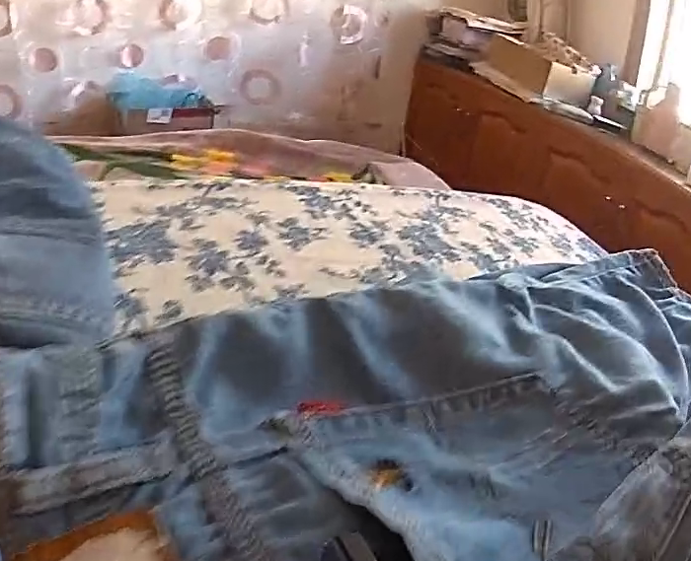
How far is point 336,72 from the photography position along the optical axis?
2239 millimetres

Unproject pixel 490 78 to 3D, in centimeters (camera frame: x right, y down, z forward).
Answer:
(54.4, -71.6, 204.7)

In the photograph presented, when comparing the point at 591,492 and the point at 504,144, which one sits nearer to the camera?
the point at 591,492

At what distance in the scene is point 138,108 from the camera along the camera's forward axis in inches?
74.26

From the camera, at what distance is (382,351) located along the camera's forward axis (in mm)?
272

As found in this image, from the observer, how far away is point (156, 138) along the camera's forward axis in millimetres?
1420

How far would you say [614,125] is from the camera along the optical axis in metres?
1.860

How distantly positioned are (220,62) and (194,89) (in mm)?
136

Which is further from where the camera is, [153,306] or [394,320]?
[153,306]

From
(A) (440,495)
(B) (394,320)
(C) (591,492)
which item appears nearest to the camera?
(A) (440,495)

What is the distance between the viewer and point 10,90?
1.772m

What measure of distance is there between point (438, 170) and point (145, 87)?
1127 millimetres

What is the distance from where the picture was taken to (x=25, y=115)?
183.3 centimetres

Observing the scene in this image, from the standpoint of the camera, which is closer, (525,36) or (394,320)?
(394,320)

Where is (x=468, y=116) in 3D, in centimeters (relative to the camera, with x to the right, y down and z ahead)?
(47.4, -60.1, 216.4)

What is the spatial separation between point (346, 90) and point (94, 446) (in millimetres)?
2251

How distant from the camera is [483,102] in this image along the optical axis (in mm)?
2081

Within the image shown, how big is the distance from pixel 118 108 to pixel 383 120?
105.2cm

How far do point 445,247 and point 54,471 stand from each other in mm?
378

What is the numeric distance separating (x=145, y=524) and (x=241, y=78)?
2.129 m

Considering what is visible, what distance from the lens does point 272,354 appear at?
24.8 cm

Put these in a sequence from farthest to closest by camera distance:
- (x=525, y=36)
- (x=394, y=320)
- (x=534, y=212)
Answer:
(x=525, y=36) > (x=534, y=212) > (x=394, y=320)

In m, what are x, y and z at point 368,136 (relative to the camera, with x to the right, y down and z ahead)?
(0.115, -0.583, 2.441)
